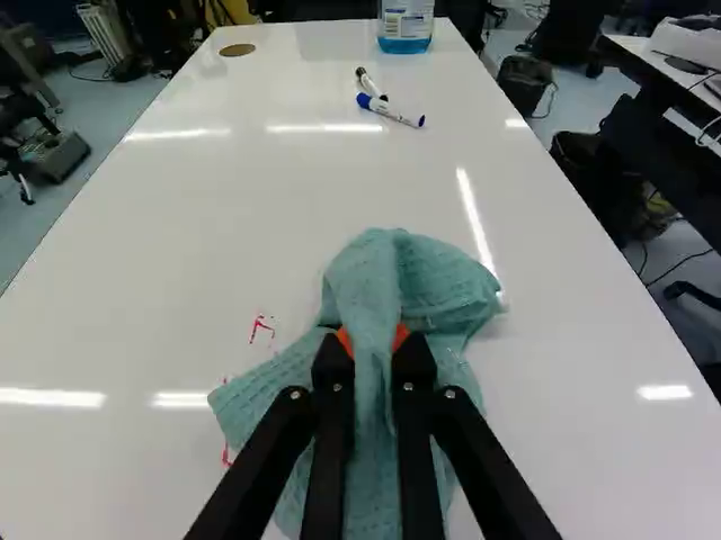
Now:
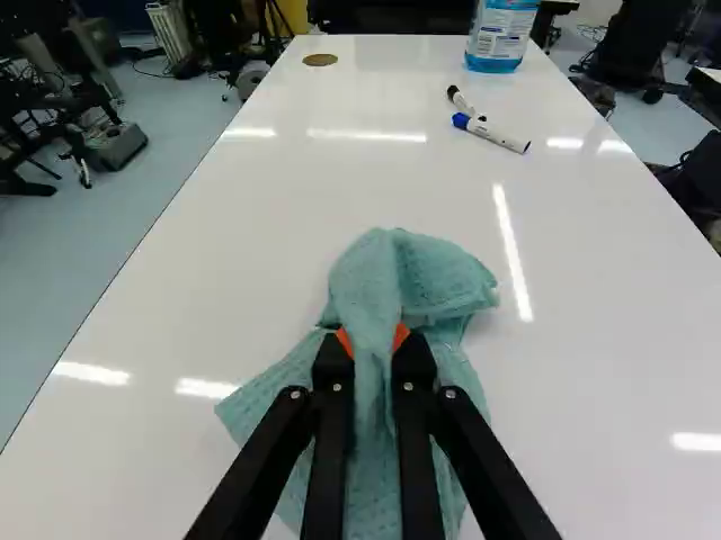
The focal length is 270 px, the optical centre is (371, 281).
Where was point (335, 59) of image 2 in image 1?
[252, 48]
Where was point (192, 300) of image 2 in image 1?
[85, 287]
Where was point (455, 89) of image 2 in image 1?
[362, 71]
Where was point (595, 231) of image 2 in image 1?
[473, 191]
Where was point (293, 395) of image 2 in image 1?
on the gripper
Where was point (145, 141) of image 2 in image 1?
[88, 149]
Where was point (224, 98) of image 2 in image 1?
hidden
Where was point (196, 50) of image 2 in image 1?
[135, 50]
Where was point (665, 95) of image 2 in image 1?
[605, 68]
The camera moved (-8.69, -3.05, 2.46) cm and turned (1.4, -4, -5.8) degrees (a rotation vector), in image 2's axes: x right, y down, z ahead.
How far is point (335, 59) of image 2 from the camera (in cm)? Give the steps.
Match in image 1: (252, 48)
Lens distortion: small
Without the rotation = (252, 48) rotated by (-1.4, 4, 5.8) degrees = (298, 55)
Disparity in x = 298 − 335 = -37 px
Pixels from centre = 298 − 371 = -73 px
Depth = (focal length × move right − pixels from centre × move ahead) / disparity = (270 × (-8.69) − (-73) × 2.46) / (-37) = (-2346.3 − (-179.58)) / (-37) = -2166.72 / (-37) = 58.6 cm
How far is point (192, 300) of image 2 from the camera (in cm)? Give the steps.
Match in image 1: (85, 287)
Lens distortion: too large to triangulate
Depth ≈ 23.1 cm
